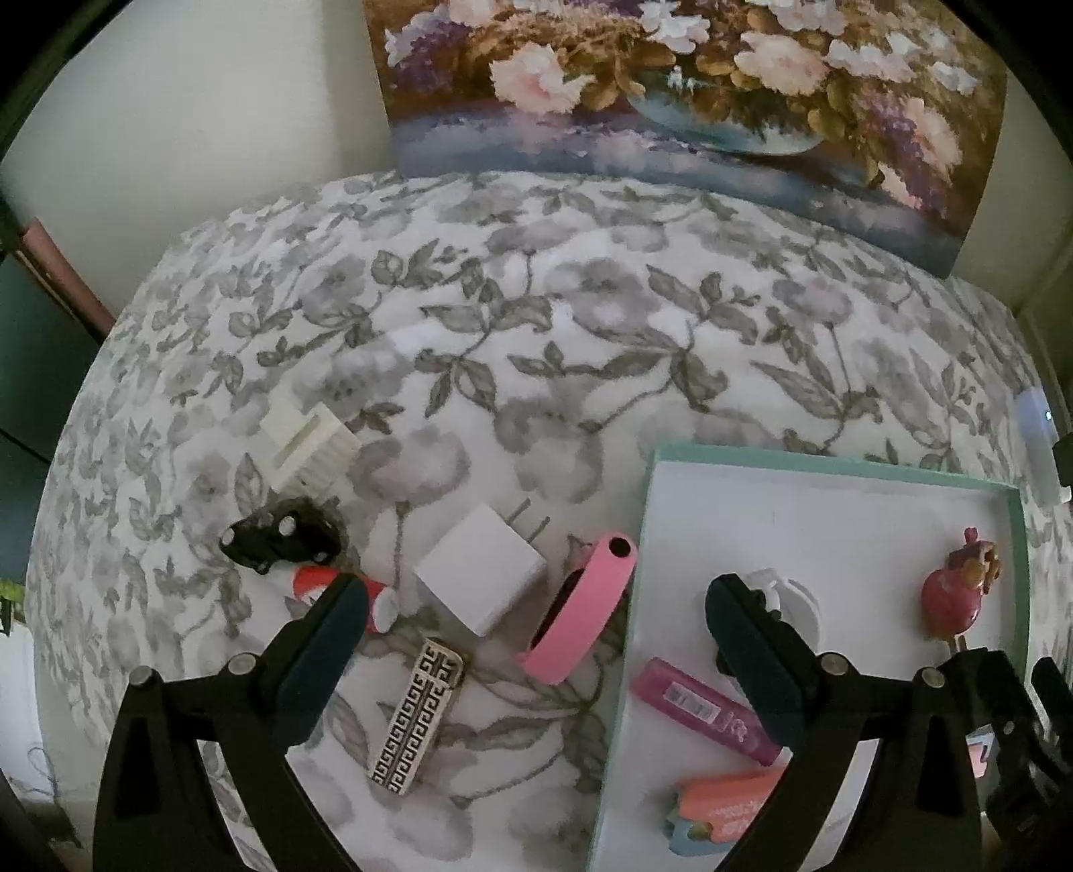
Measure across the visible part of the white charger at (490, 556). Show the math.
True span ≈ 3.8 cm
Opposite edges: (456, 524), (525, 589)
Span in pixels = √((525 - 456)² + (589 - 524)²) = 95 px
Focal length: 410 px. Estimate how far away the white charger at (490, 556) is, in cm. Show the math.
Distance = focal length × true span / span in pixels = 410 × 3.8 / 95 = 16.4 cm
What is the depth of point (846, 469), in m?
0.159
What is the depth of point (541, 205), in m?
0.285
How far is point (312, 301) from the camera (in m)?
0.272
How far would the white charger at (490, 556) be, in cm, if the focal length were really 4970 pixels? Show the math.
Distance = focal length × true span / span in pixels = 4970 × 3.8 / 95 = 198.8 cm
